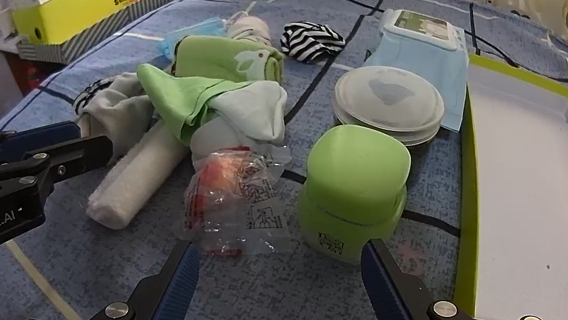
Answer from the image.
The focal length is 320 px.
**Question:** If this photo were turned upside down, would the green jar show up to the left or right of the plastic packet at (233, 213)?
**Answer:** left

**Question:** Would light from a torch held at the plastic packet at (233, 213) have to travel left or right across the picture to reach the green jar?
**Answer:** right

